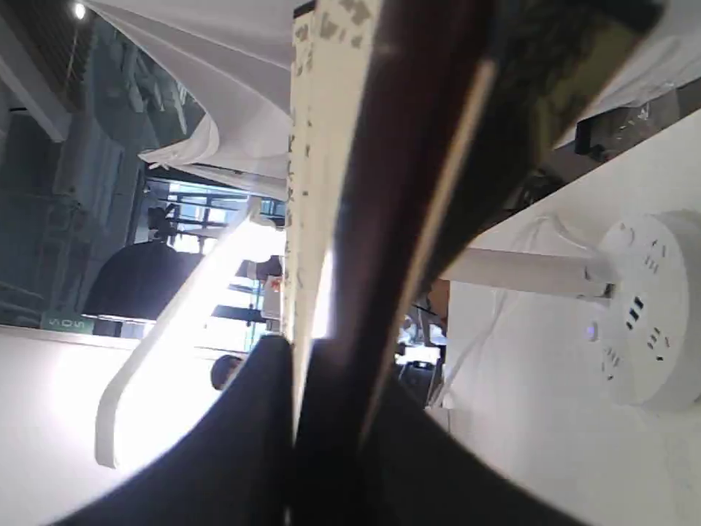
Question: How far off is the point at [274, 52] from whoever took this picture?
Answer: 210.3 cm

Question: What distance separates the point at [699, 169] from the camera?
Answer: 50.1 cm

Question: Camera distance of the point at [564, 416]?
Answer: 66.1 cm

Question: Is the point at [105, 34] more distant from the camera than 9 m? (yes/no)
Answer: No

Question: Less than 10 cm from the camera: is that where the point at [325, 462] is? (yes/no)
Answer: Yes

